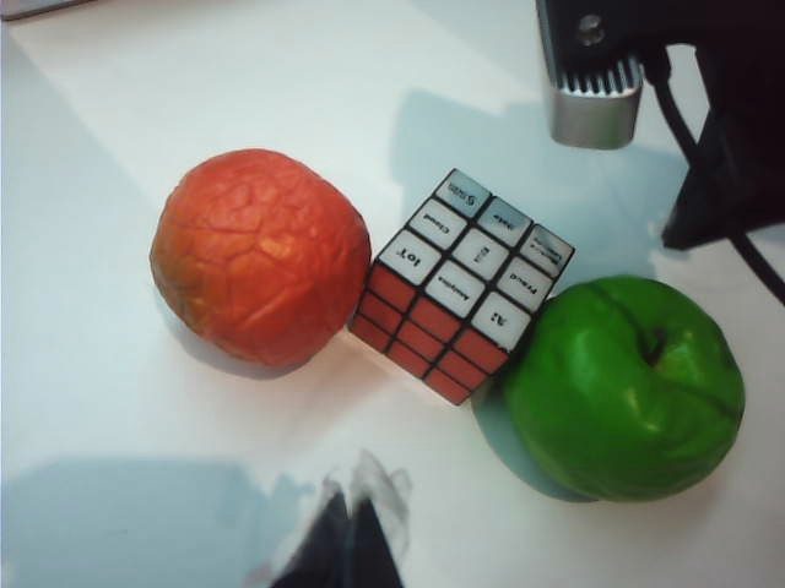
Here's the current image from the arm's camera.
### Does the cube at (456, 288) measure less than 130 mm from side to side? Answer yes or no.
yes

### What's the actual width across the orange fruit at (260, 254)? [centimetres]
Roughly 7 cm.

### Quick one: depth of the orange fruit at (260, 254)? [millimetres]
It's roughly 167 mm from the lens.

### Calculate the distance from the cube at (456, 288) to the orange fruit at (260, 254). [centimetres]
It's about 7 cm.

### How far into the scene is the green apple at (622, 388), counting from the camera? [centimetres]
About 18 cm.

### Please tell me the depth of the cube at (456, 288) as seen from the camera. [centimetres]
19 cm from the camera.

